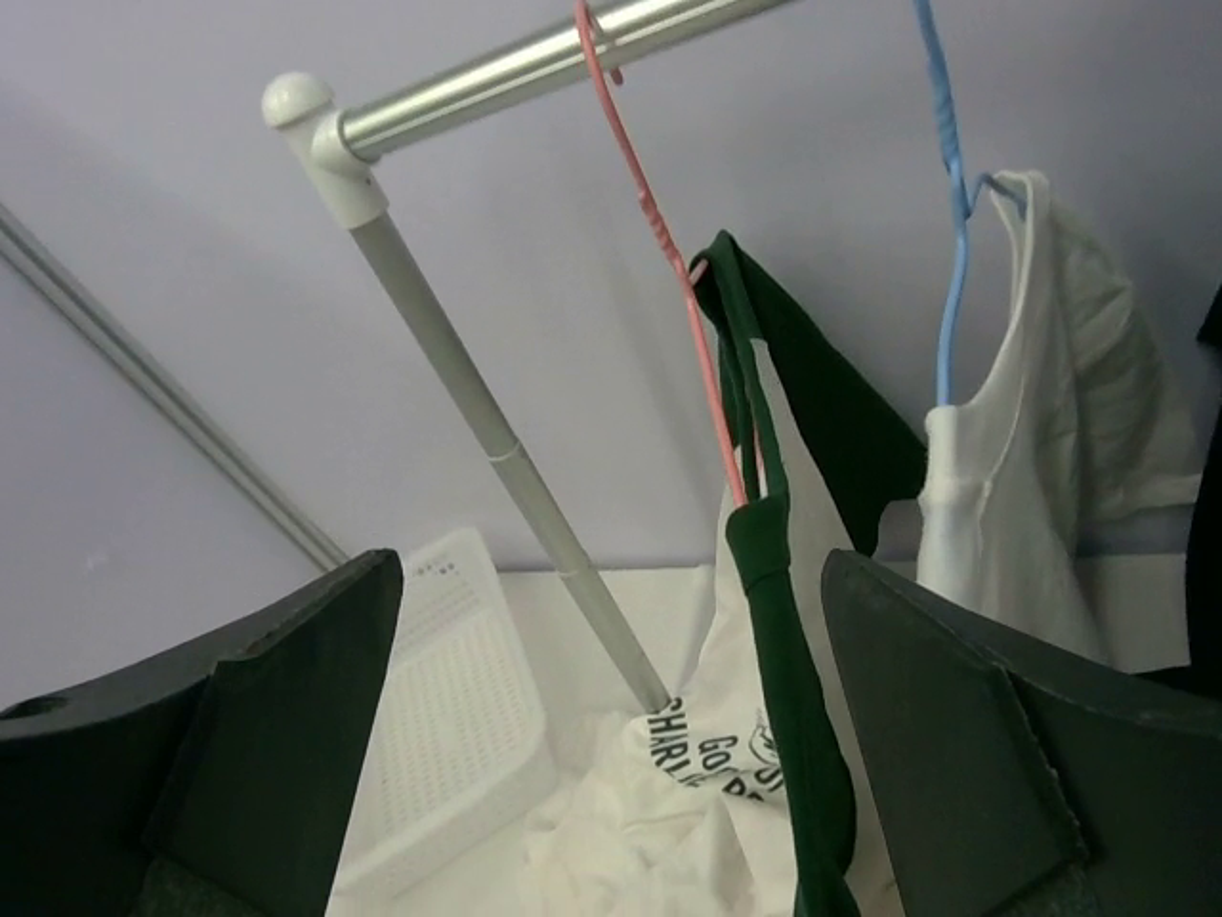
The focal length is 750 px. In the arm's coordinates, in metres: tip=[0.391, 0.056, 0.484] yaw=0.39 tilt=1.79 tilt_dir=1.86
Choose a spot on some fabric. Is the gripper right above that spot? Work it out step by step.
Fabric: at (1072, 438)
Going straight down, the gripper lands at: (787, 847)
Gap right in the image ≈ 0.178 m
Gap up in the image ≈ 0.231 m
Image right, in the arm's axes = (cos(yaw), sin(yaw)) = (cos(0.39), sin(0.39)) = (0.925, 0.380)
Image up, in the arm's axes = (-sin(yaw), cos(yaw)) = (-0.380, 0.925)
Move = gap right · image right + gap up · image up = 0.178 · (0.925, 0.380) + 0.231 · (-0.380, 0.925) = (0.077, 0.281) m
New position = tip + move = (0.391, 0.056) + (0.077, 0.281) = (0.468, 0.337) m
Distance to move = √(0.077² + 0.281²) = 0.291 m
Lined up (within 0.02 m)? 0.291 ≥ 0.02, so no
